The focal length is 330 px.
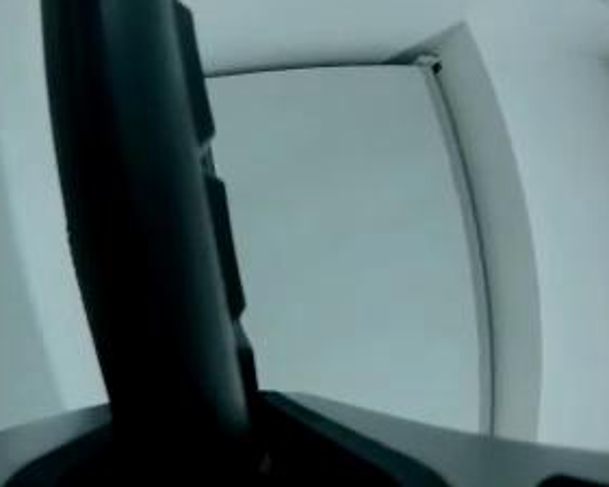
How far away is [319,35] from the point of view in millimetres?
746

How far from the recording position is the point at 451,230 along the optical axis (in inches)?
36.00

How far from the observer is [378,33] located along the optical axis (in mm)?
798

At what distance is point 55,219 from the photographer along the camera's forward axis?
386mm

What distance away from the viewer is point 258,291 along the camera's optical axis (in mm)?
732

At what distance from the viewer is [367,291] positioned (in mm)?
817

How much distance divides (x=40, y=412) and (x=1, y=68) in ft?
1.409

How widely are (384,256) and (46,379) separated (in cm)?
75.1

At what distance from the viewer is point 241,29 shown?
2.112 ft

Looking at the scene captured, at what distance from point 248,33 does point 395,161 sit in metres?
0.490

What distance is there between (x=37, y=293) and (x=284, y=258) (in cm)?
52.5

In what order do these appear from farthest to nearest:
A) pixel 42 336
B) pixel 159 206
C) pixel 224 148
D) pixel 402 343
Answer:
pixel 402 343 → pixel 224 148 → pixel 42 336 → pixel 159 206

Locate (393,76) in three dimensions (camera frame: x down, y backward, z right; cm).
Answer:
(-47.2, -89.9, 27.1)

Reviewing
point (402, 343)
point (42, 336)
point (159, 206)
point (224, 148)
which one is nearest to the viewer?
point (159, 206)

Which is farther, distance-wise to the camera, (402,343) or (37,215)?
(402,343)

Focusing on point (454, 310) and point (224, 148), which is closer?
point (224, 148)

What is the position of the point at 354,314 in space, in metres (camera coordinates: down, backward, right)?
(0.172, -0.803, 0.123)

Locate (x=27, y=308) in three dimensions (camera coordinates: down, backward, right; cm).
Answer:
(8.0, -28.2, -31.0)

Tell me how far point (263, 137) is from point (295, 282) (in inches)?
13.94

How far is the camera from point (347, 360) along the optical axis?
0.791 metres

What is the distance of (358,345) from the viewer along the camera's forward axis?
2.631 ft

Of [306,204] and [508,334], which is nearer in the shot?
[306,204]

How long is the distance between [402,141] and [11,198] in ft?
2.897
